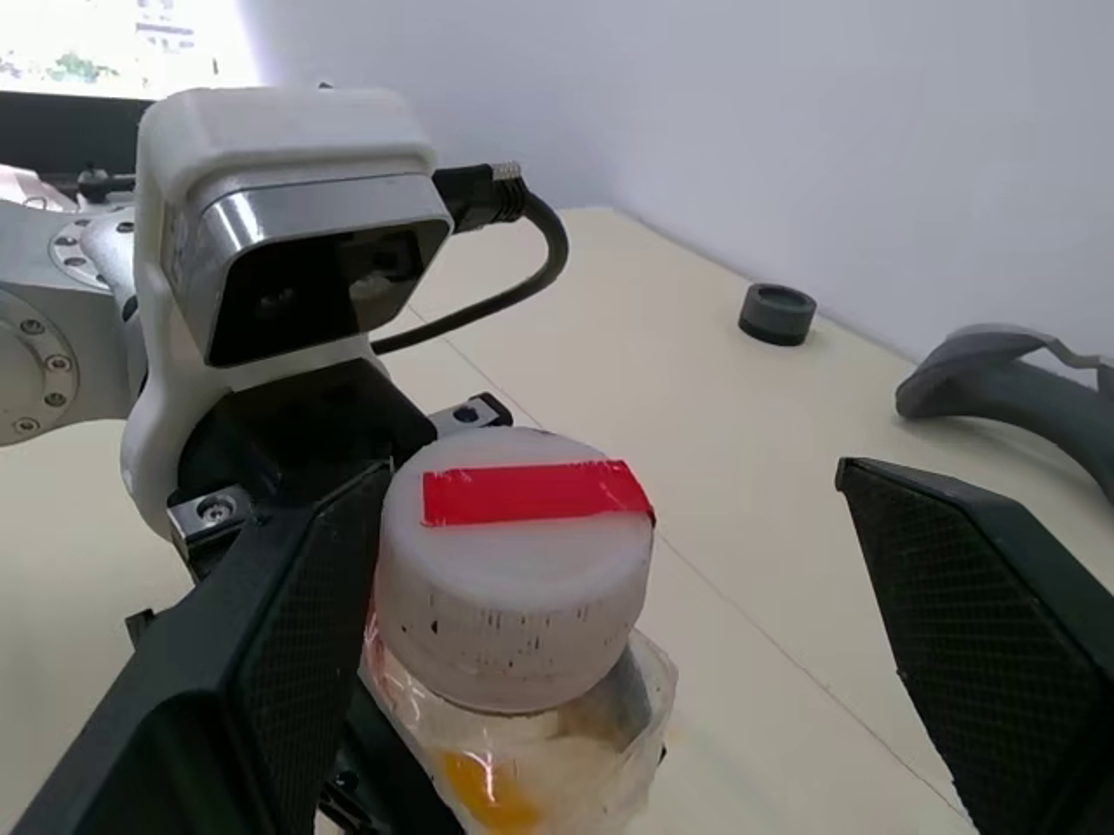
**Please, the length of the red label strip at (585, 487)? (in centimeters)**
Somewhere around 3.2 cm.

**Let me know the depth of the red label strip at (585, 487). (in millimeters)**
103 mm, roughly.

